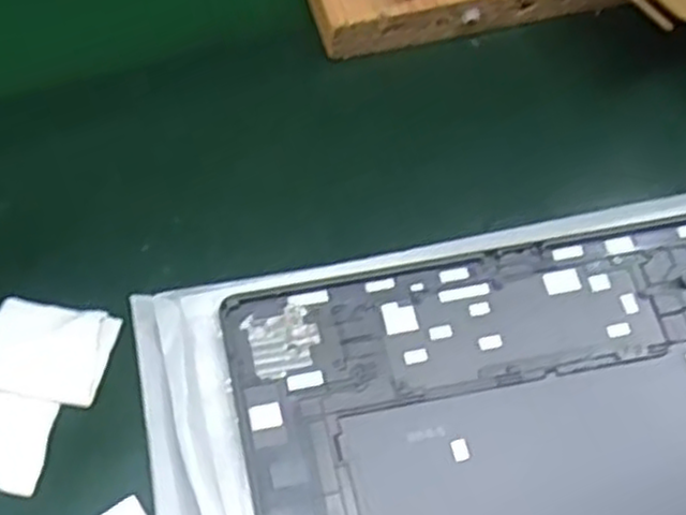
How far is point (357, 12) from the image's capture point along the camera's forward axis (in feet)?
1.410

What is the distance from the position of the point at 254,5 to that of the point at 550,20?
16.8 centimetres

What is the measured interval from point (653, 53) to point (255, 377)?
0.282 m

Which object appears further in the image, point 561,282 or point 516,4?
point 516,4

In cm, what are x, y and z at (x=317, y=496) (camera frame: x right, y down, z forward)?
(-1.1, 10.0, 32.2)

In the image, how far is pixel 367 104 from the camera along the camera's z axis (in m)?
0.448

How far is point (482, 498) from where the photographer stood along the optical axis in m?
0.328

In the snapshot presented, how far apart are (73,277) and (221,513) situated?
0.457ft

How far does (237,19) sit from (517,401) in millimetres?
271

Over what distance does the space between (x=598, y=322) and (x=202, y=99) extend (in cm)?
23.5

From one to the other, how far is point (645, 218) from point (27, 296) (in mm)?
298

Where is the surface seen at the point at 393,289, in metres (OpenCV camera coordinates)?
(0.023, 0.015, 0.370)

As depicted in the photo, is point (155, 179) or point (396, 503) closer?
point (396, 503)

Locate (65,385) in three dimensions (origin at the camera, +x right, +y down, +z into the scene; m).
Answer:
(-0.125, 0.058, 0.346)

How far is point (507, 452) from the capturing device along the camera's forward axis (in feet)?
1.106

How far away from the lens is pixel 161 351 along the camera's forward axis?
34.5 centimetres

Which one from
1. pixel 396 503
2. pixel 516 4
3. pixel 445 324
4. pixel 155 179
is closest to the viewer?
pixel 396 503

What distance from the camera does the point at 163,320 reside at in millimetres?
348

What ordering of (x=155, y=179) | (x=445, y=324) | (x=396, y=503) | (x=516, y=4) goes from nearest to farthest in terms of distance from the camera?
(x=396, y=503)
(x=445, y=324)
(x=155, y=179)
(x=516, y=4)

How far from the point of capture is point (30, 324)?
0.358m

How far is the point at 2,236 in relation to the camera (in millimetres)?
389

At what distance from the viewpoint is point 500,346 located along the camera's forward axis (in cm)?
36.0

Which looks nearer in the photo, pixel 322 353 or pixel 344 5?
pixel 322 353
